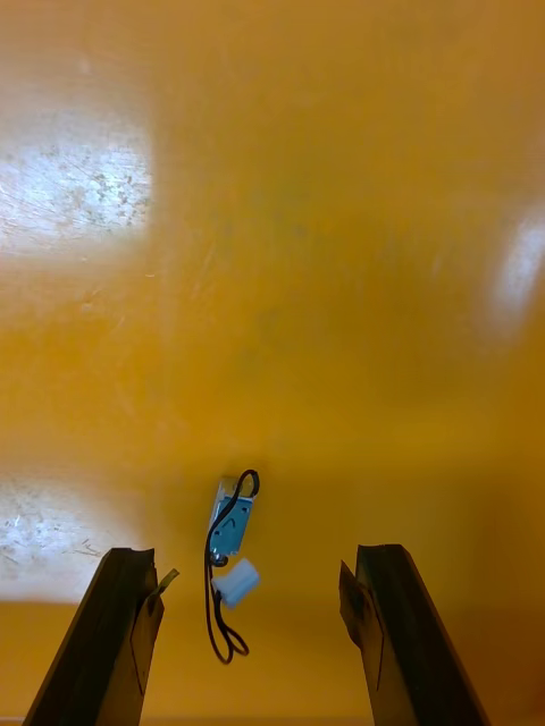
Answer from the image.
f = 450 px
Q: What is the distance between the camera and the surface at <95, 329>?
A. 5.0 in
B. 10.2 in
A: A
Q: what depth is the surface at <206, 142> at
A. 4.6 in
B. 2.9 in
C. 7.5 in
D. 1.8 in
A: A
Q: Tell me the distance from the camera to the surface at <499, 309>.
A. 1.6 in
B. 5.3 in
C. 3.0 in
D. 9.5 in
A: B
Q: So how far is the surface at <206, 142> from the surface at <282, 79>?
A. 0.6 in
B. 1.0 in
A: B
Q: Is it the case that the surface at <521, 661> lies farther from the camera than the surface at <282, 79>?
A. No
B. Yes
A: B
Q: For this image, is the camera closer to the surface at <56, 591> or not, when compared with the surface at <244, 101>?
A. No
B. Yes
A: A
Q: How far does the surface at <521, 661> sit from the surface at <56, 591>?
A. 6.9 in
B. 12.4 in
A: A
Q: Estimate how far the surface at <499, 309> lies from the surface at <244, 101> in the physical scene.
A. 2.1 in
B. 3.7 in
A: B
